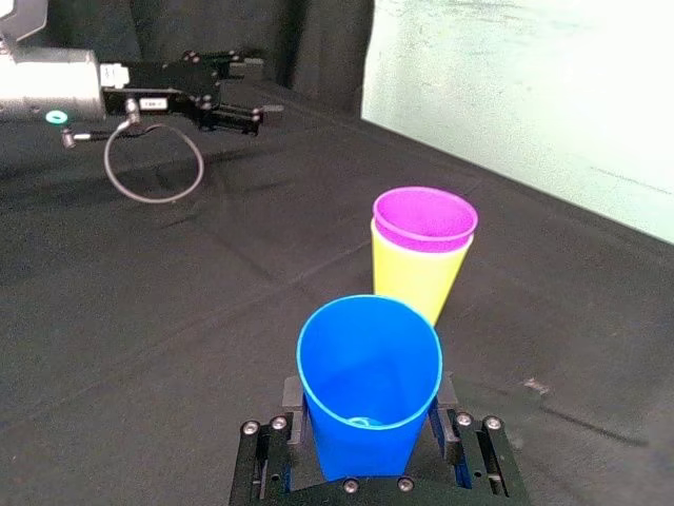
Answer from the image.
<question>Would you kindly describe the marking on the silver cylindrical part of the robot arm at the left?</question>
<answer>It has a small green oval marking with a pale centre.</answer>
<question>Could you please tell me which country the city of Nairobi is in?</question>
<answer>Kenya</answer>
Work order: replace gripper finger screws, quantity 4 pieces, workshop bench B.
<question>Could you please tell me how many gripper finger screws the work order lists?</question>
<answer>4 pieces</answer>
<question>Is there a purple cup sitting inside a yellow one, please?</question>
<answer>Yes, there is.</answer>
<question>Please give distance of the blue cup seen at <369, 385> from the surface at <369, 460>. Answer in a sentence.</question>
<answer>Taking depth into account, the blue cup seen at <369, 385> and the surface at <369, 460> are 0.045 meters apart.</answer>
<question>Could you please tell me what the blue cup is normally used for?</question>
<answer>It is normally used for holding drinks.</answer>
